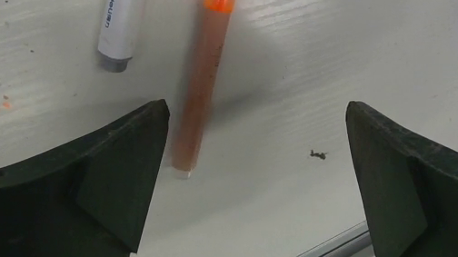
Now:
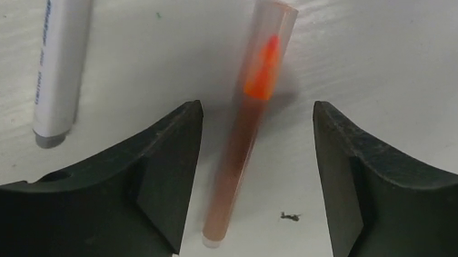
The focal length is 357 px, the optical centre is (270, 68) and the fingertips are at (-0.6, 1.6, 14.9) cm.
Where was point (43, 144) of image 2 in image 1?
[110, 68]
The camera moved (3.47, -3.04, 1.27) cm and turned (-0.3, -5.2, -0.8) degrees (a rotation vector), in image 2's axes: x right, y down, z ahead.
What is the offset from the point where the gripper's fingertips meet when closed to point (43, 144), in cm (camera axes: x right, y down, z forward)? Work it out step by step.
In image 1: (110, 68)
Lens distortion: small
Corrected for the turn = (110, 68) rotated by (0.3, 5.2, 0.8) degrees = (148, 64)
Shift in x = 148 - 43 = 105 px
Pixels from centre = 148 - 270 = -122 px
Depth = (focal length · move right - pixels from centre · move ahead) / shift = (357 · 3.47 - (-122) · 1.27) / 105 = (1238.79 - (-154.94)) / 105 = 1393.73 / 105 = 13.3 cm
Right of the camera ≈ -8.6 cm
Down from the camera ≈ 2.9 cm
Offset = (right, down, depth) - fingertips = (-8.6, 2.9, 13.3) - (-0.6, 1.6, 14.9) = (-8.0, 1.3, -1.6) cm
Between the fingers? no
